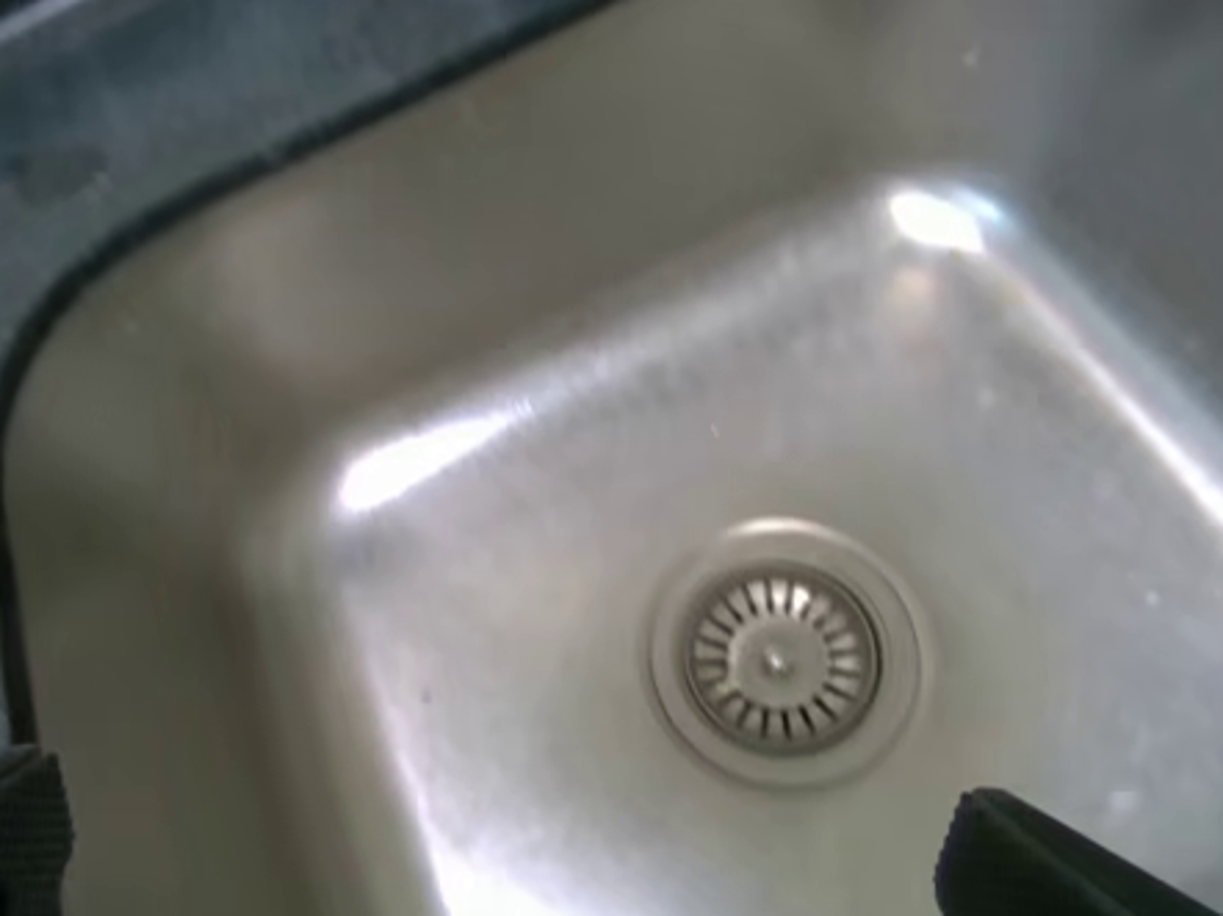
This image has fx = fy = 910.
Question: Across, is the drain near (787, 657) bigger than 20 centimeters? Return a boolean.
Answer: False

